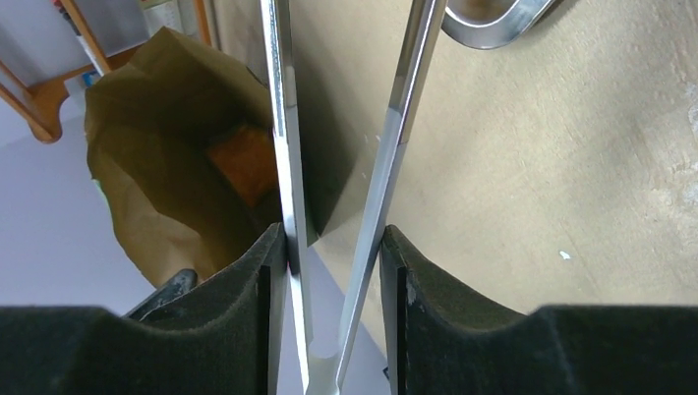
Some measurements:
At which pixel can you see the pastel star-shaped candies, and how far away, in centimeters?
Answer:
Pastel star-shaped candies not found
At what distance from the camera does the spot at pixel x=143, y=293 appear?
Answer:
Around 74.8 centimetres
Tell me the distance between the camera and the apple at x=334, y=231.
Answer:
Not in this picture
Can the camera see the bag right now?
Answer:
Yes
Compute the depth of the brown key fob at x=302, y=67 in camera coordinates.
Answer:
No brown key fob in view
